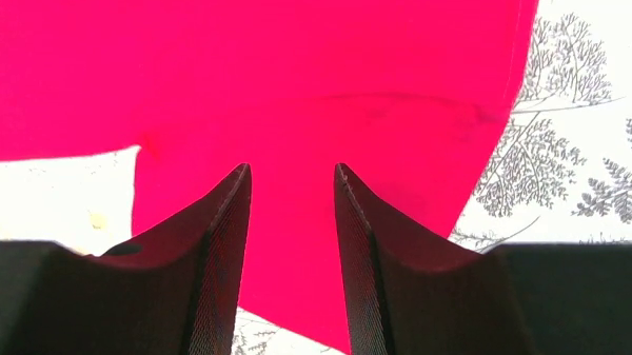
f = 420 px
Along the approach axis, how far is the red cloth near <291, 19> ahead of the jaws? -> approximately 9.7 centimeters
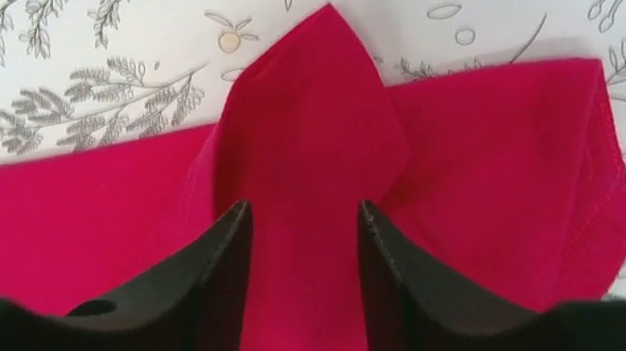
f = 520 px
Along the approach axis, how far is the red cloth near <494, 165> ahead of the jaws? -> approximately 3.0 centimeters
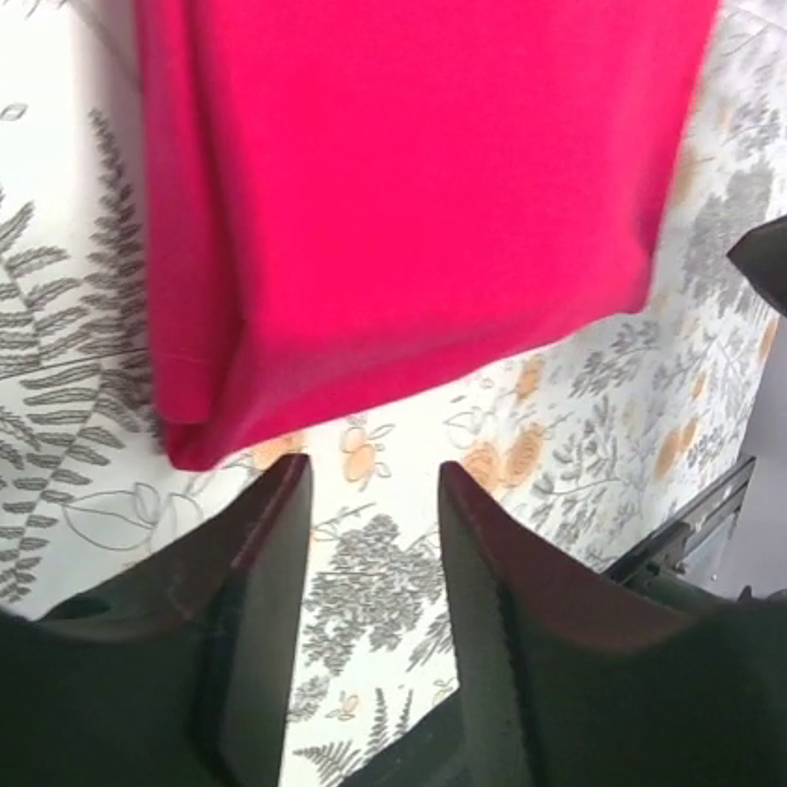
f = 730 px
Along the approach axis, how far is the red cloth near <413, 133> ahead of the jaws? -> approximately 6.5 centimeters
